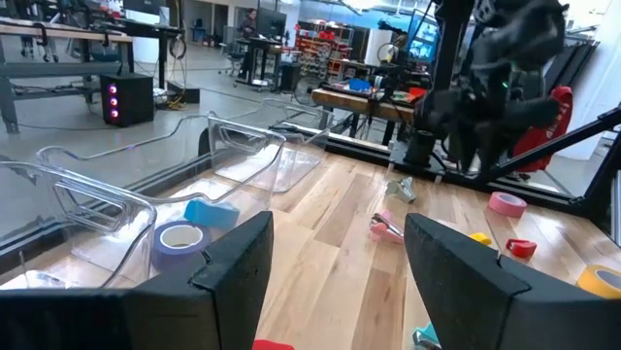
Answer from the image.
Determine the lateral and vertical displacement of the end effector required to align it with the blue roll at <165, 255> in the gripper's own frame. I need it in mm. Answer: left 158, down 124
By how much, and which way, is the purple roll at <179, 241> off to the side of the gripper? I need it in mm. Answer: left 152
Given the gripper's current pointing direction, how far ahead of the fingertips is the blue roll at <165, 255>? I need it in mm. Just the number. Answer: 170
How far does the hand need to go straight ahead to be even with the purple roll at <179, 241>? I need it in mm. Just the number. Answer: 191
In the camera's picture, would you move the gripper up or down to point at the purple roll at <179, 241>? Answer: down
